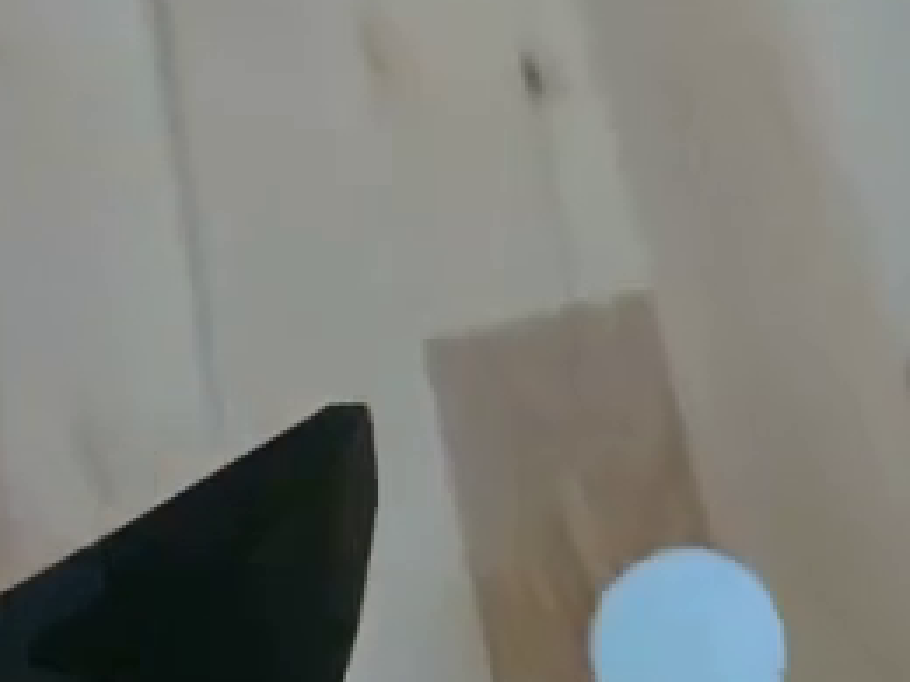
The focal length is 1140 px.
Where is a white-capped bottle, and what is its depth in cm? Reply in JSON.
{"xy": [687, 648], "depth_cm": 16.0}
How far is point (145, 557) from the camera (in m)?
0.073
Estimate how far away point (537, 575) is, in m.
0.219
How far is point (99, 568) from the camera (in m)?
0.071
